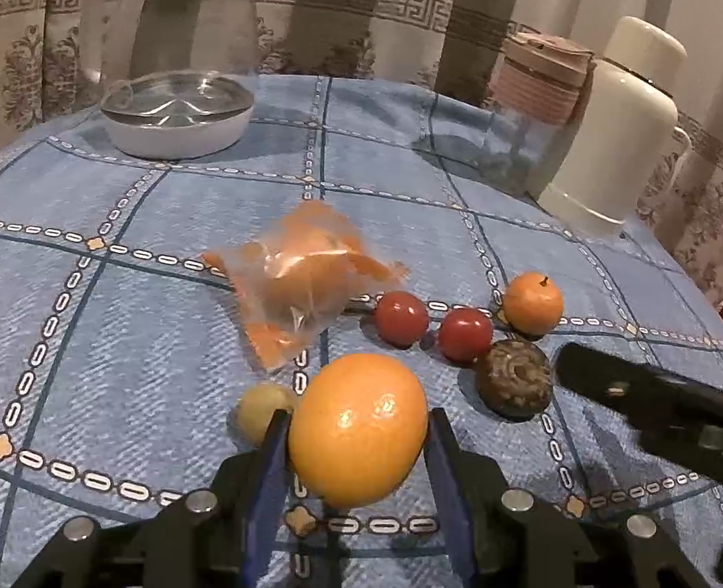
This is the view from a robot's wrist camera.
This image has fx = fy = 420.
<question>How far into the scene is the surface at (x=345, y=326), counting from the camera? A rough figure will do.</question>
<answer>The distance from the camera to the surface at (x=345, y=326) is 0.22 metres.</answer>
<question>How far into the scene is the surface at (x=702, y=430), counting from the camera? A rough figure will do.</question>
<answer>The distance from the camera to the surface at (x=702, y=430) is 0.08 metres.</answer>
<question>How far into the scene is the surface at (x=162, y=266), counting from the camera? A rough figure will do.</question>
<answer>The distance from the camera to the surface at (x=162, y=266) is 0.22 metres.</answer>
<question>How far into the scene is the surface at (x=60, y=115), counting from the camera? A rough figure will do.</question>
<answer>The distance from the camera to the surface at (x=60, y=115) is 0.43 metres.</answer>
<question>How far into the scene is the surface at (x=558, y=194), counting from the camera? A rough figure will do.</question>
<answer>The distance from the camera to the surface at (x=558, y=194) is 0.42 metres.</answer>
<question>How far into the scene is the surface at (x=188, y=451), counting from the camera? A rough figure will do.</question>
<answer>The distance from the camera to the surface at (x=188, y=451) is 0.15 metres.</answer>
